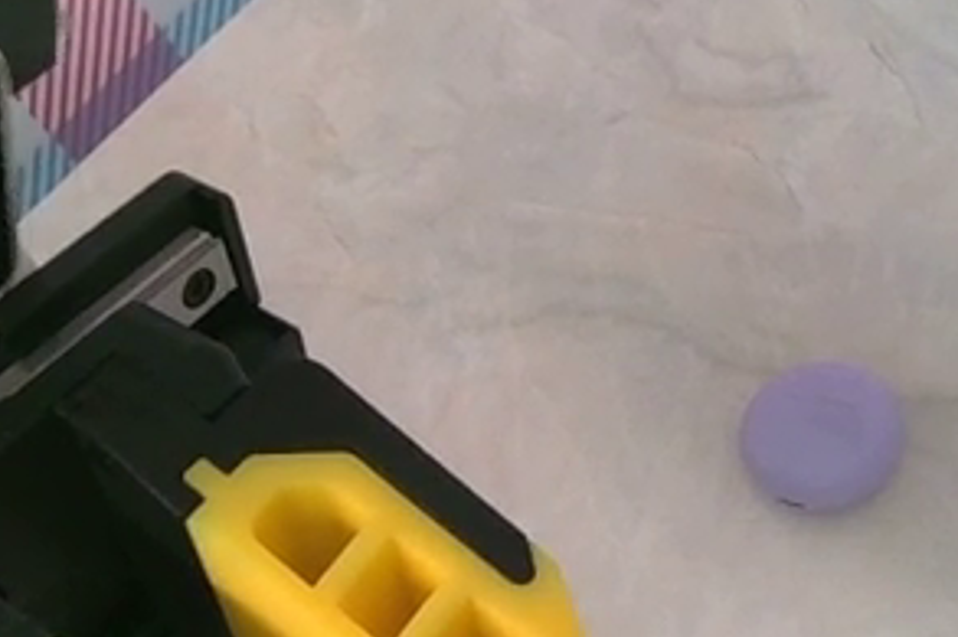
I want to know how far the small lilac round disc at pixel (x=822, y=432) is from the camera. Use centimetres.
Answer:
39.9 centimetres
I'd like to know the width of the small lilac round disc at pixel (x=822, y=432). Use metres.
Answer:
0.050 metres
